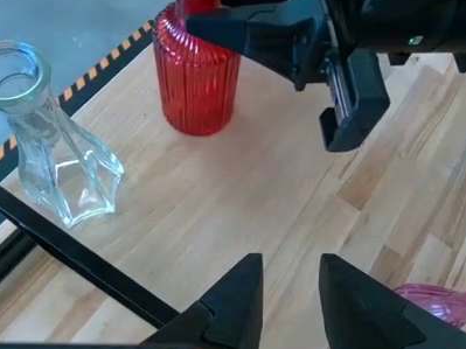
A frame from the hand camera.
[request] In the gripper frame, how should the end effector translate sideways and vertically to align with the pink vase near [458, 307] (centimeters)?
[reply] right by 16.2 cm, down by 14.1 cm
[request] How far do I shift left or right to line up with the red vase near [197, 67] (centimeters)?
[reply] left by 5.2 cm
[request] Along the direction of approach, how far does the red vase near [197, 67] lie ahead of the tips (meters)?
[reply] 0.164 m
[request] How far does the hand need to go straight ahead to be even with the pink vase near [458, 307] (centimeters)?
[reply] 18.3 cm
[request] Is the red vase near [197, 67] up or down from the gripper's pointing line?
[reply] up
